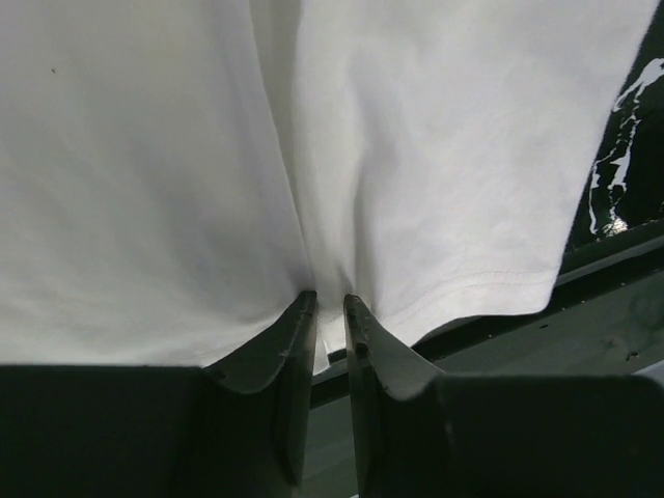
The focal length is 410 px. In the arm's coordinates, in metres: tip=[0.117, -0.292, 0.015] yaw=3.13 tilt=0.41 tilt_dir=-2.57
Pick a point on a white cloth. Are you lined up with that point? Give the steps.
White cloth: pixel (213, 158)
Where the gripper would land: (327, 303)
Gap right in the image ≈ -0.032 m
Gap up in the image ≈ 0.060 m
Image right, in the arm's axes = (cos(yaw), sin(yaw)) = (cos(3.13), sin(3.13)) = (-1.000, 0.012)
Image up, in the arm's axes = (-sin(yaw), cos(yaw)) = (-0.012, -1.000)
Move = gap right × image right + gap up × image up = -0.032 × (-1.000, 0.012) + 0.060 × (-0.012, -1.000) = (0.031, -0.060) m
New position = tip + move = (0.117, -0.292) + (0.031, -0.060) = (0.148, -0.352) m
Length of the move = √(0.031² + (-0.060)²) = 0.068 m
Lined up (within 0.02 m)? 0.068 ≥ 0.02, so no
